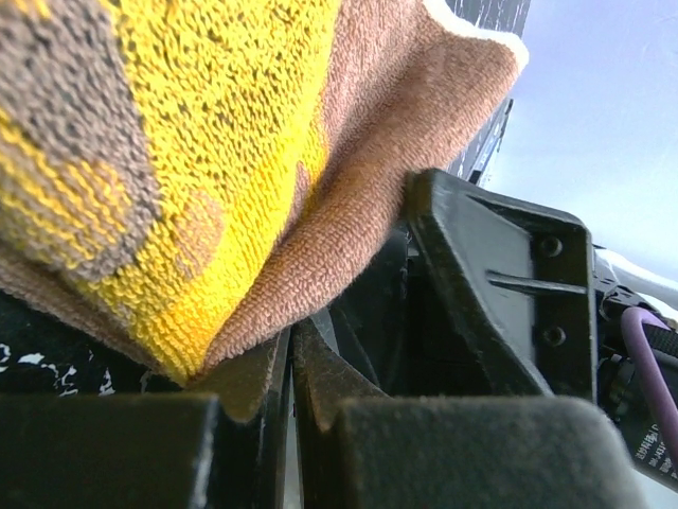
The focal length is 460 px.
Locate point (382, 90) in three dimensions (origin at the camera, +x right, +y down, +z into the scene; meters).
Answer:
(0.013, -0.048, 0.136)

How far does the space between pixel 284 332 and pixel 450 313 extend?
44 mm

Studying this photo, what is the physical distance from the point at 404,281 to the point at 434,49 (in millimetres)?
78

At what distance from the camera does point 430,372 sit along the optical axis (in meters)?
0.173

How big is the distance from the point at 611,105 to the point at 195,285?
2.413 feet

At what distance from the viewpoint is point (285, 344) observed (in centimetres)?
10.8

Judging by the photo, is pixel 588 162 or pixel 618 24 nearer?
pixel 618 24

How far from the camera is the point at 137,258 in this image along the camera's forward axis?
2.64 inches

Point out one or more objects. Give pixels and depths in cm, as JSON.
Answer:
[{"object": "towel", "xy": [204, 138], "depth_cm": 7.5}]

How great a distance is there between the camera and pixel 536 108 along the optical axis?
27.86 inches

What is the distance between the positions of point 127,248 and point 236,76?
3.5 centimetres

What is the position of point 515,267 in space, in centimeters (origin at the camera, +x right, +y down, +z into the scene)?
(5.3, 0.4, 14.4)

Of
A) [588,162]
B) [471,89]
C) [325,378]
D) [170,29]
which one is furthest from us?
[588,162]

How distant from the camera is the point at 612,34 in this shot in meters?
0.607

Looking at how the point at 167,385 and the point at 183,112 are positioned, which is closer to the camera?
the point at 183,112

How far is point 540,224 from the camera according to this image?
151mm

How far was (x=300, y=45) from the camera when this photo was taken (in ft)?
0.290

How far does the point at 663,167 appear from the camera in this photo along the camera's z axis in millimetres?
688
